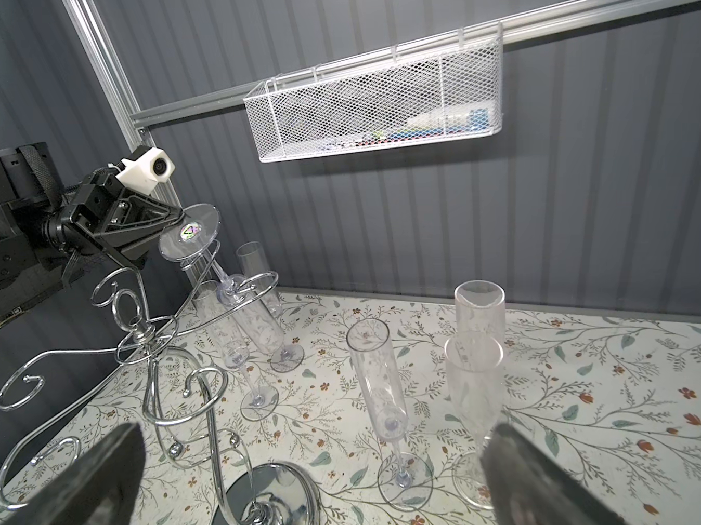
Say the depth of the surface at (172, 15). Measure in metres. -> Roughly 0.652 metres.
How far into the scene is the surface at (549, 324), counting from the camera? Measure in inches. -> It's roughly 26.1 inches from the lens.
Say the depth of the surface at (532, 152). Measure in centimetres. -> 58.9 centimetres.
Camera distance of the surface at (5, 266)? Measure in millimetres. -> 324 millimetres.
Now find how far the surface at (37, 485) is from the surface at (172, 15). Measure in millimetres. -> Straight line: 861 millimetres.
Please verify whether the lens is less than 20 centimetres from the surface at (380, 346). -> No.
